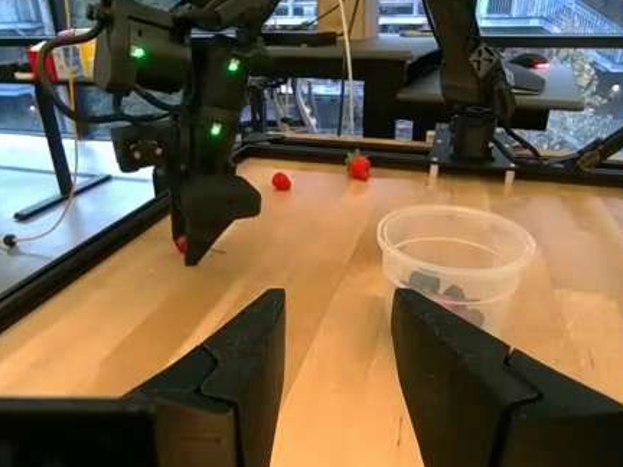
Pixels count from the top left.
The direct distance between pixel (x=586, y=32) and the cup seen at (x=456, y=255) works out to two hundred ninety-six centimetres.
A straight line from pixel (x=163, y=84) to pixel (x=105, y=165) would be two hundred eighty-two centimetres long.
A straight line from pixel (x=186, y=28) to pixel (x=514, y=19) would be two hundred eighty-seven centimetres long.
